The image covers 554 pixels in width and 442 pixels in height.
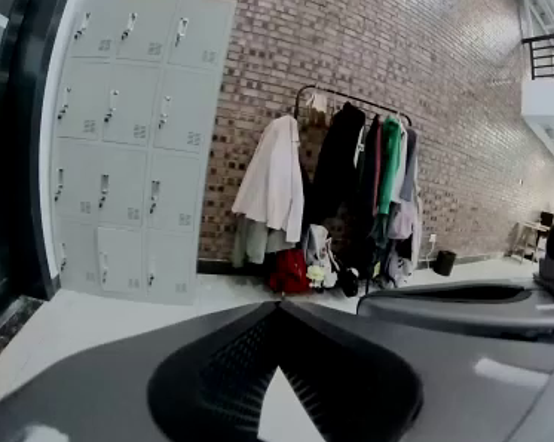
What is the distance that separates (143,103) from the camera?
3.057 feet

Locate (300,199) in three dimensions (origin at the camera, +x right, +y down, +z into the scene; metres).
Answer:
(0.142, -0.127, 1.317)

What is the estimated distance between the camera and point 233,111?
56.65 inches

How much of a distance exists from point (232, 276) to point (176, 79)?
143.3cm

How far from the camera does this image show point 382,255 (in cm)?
186.1

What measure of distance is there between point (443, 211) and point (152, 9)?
320.2 centimetres

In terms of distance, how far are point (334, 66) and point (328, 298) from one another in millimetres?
1795

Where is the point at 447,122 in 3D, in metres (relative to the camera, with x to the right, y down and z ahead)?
(1.878, -1.037, 1.963)

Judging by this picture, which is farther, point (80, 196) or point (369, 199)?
point (369, 199)

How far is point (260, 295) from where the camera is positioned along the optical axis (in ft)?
5.224

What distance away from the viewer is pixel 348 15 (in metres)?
1.376

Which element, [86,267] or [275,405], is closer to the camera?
[275,405]

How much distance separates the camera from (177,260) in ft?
4.047

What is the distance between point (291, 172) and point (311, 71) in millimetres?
881

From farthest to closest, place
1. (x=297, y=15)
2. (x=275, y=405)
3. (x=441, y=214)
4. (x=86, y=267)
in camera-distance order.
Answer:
1. (x=441, y=214)
2. (x=297, y=15)
3. (x=86, y=267)
4. (x=275, y=405)

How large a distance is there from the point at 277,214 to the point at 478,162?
294.0 cm

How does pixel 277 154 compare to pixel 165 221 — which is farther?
pixel 277 154

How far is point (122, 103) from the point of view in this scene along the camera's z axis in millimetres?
901

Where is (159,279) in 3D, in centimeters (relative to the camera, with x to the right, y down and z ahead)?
(-69.7, 36.2, 124.0)

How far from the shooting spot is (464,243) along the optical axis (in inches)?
104.88

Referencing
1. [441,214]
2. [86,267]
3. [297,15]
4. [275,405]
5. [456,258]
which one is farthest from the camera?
[456,258]

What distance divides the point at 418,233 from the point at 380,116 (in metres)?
1.009

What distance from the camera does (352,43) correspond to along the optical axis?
146.8cm
